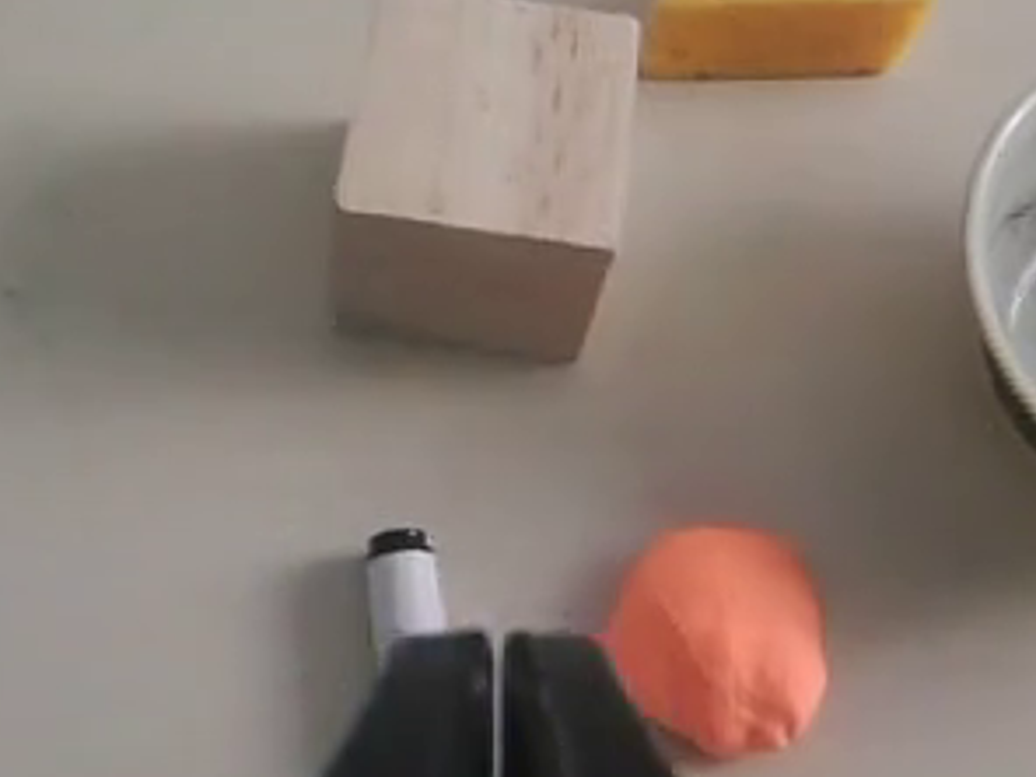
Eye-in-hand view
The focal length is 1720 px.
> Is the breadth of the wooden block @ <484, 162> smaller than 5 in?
Yes.
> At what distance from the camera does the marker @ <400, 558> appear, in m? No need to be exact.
0.37
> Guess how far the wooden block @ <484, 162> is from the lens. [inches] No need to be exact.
15
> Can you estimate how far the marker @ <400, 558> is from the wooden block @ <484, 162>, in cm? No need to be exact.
9
